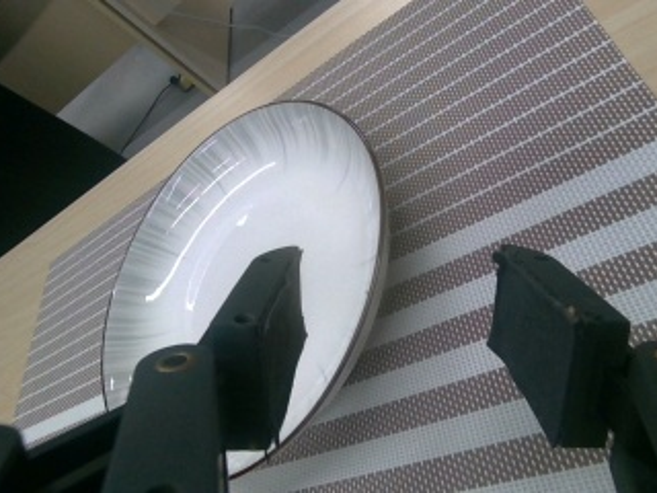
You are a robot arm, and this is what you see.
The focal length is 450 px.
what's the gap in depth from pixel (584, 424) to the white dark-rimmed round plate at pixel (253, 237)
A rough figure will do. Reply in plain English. Compared with pixel (584, 424), the white dark-rimmed round plate at pixel (253, 237) is farther from the lens by 7 in.
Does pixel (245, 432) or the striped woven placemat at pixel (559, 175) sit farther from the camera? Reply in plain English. Of pixel (245, 432) and the striped woven placemat at pixel (559, 175), the one sitting further away is the striped woven placemat at pixel (559, 175).
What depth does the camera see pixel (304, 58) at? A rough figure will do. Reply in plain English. Pixel (304, 58) lies at roughly 12 in from the camera.
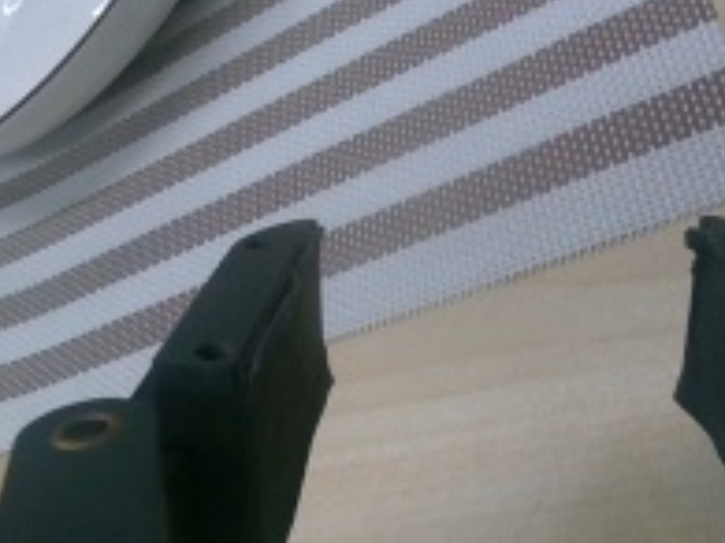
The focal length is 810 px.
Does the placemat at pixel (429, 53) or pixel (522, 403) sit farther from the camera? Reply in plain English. Of the placemat at pixel (429, 53) and pixel (522, 403), the one sitting further away is the placemat at pixel (429, 53).
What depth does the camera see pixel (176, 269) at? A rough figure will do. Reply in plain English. Pixel (176, 269) lies at roughly 8 in from the camera.
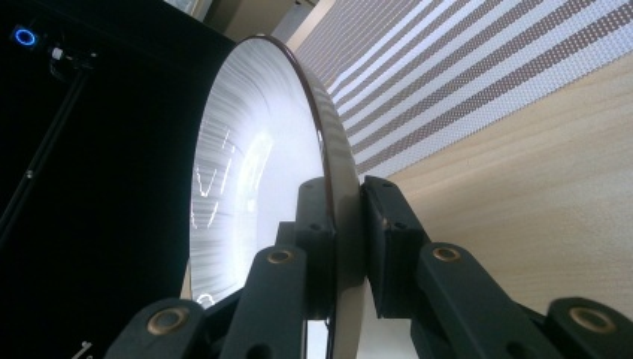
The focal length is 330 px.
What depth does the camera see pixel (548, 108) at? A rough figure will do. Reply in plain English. Pixel (548, 108) lies at roughly 7 in from the camera.
